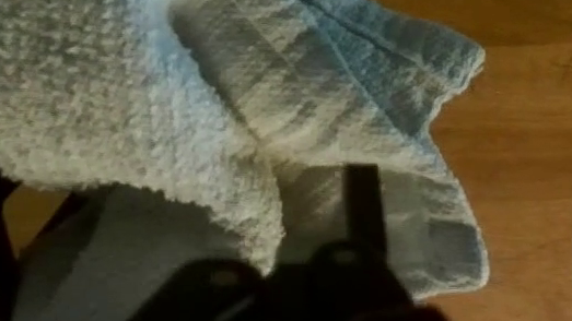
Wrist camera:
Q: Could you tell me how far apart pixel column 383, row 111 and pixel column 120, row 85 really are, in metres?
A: Close to 0.07 metres.
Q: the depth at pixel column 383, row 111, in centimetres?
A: 22 centimetres, roughly.
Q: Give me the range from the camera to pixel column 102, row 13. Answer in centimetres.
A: It's roughly 19 centimetres from the lens.
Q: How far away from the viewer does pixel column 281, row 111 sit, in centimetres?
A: About 21 centimetres.
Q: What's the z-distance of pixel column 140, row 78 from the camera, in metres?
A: That's 0.20 metres.
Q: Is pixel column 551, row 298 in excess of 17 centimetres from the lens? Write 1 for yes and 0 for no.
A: 1
